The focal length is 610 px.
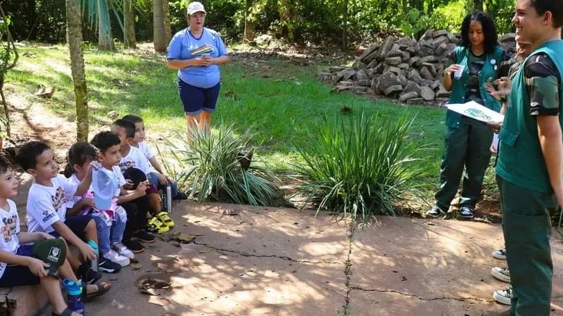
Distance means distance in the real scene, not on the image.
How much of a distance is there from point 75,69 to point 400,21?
1509 cm

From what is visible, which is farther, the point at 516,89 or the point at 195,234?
the point at 195,234

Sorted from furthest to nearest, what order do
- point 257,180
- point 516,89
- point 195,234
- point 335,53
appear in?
point 335,53 > point 257,180 > point 195,234 > point 516,89

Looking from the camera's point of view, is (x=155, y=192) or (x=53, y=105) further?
(x=53, y=105)

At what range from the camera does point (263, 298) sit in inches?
141

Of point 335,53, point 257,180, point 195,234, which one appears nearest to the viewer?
point 195,234

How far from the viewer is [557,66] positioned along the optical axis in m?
2.63

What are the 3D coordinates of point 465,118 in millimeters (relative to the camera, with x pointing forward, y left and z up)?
(4754, -1437, 306)

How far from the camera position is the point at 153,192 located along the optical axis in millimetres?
4592

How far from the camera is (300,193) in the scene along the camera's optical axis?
540cm

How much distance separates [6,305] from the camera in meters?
3.11

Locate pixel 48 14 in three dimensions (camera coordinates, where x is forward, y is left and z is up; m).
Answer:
(17.96, 6.83, 4.23)

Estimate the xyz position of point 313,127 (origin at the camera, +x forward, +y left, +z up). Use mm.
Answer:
(8193, -424, 405)

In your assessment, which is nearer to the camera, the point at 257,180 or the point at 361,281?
the point at 361,281

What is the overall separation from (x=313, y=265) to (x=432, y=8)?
14.6m

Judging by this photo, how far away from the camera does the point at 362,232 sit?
183 inches

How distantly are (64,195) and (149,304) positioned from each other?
0.86 metres

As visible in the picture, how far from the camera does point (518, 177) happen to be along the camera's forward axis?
2791mm

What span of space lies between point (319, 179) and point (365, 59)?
27.7 feet

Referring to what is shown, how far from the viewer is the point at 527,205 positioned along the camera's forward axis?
9.10ft

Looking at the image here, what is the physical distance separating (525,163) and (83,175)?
2.59 m

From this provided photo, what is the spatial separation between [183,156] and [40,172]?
8.15 ft

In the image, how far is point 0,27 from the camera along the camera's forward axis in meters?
6.41
